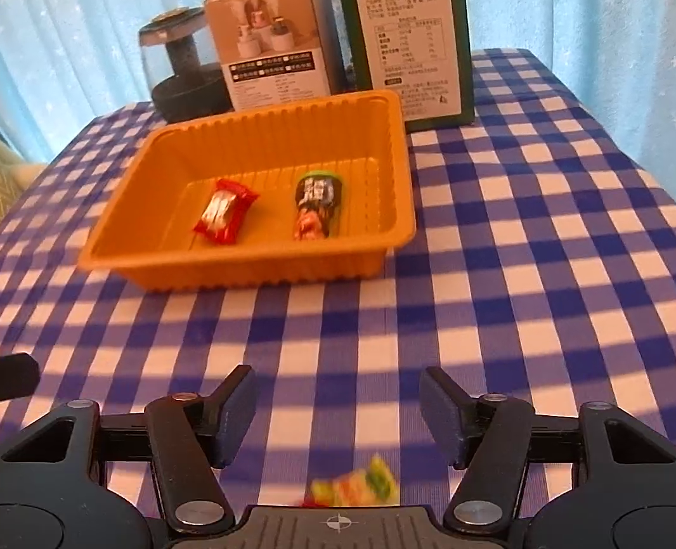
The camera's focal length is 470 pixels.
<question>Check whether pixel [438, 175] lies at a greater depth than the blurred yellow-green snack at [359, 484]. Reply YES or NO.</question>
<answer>YES</answer>
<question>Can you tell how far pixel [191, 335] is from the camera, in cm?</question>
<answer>Maybe 36.5 centimetres.</answer>
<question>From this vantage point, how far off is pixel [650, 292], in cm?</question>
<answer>It's roughly 30.5 centimetres from the lens.</answer>
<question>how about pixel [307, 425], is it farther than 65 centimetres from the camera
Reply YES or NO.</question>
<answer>NO</answer>
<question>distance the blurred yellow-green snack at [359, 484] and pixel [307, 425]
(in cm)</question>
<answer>That's roughly 5.9 centimetres.</answer>
